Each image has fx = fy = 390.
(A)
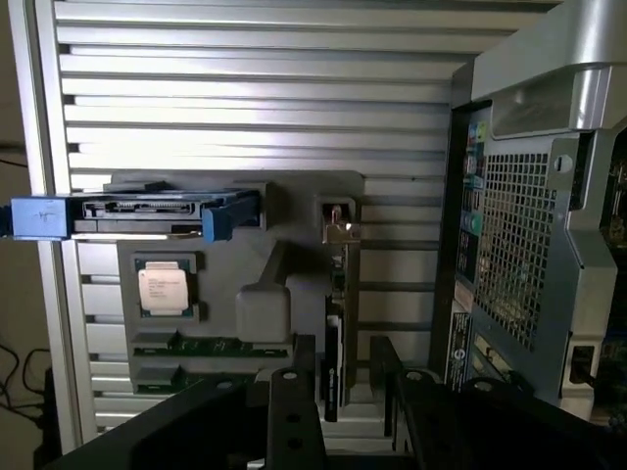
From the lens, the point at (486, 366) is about 312 millimeters away.
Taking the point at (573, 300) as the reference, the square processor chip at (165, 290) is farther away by 154 millimeters.
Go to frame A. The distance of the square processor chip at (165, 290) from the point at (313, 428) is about 285 millimeters.
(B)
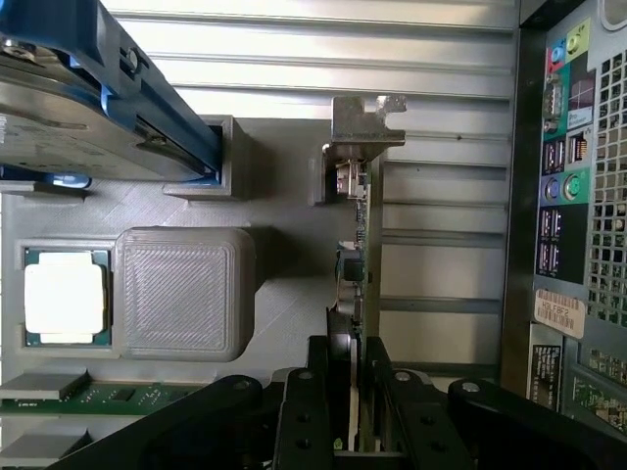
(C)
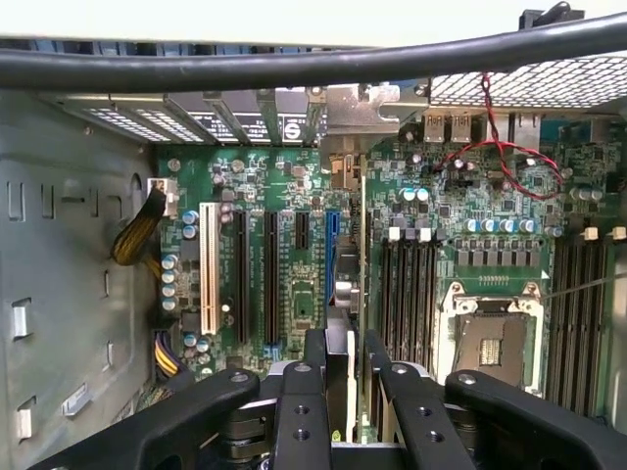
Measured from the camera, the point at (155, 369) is 240 millimeters away.
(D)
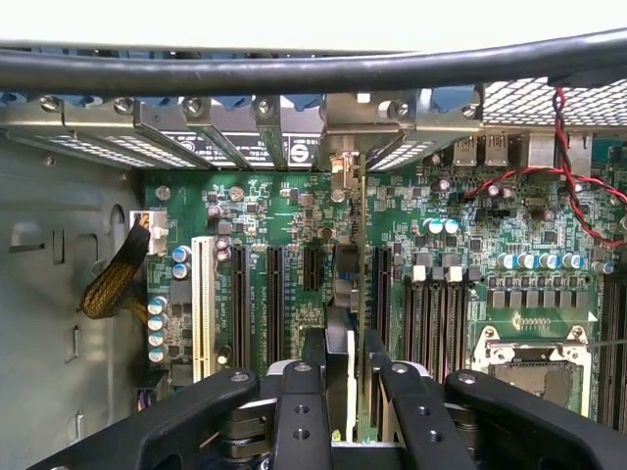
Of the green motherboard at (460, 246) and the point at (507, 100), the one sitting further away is the green motherboard at (460, 246).
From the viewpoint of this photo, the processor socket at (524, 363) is 232 millimeters away.
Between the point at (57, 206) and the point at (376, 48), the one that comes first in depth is the point at (376, 48).
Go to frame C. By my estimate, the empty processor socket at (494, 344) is 274 millimeters from the camera.
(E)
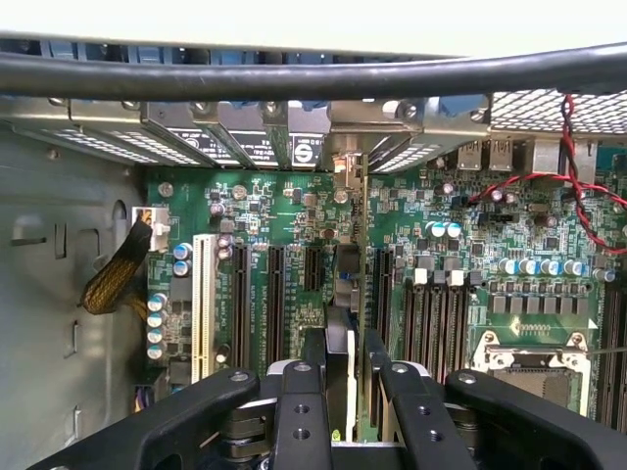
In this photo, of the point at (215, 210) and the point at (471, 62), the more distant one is the point at (215, 210).
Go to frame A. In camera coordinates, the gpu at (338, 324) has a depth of 278 millimeters.
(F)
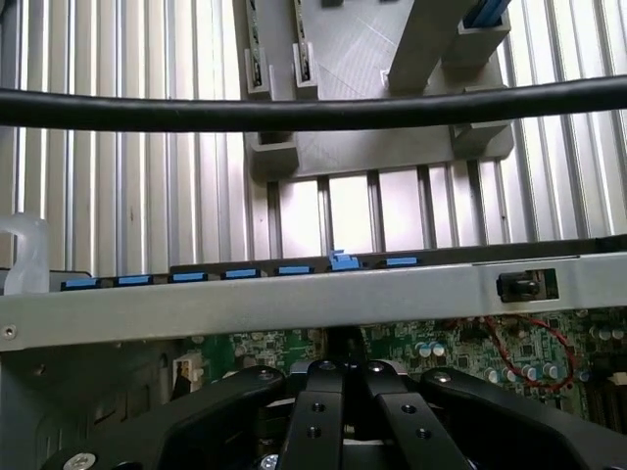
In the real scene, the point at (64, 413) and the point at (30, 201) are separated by 214 millimeters, point to point.
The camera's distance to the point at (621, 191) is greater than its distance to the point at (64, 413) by 148 millimeters.
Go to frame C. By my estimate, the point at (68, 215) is 167 millimeters from the camera.
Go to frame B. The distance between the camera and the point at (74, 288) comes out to 204 millimeters.
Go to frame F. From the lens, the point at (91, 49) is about 314 millimeters away.
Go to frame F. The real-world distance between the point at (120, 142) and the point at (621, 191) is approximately 399 millimeters.
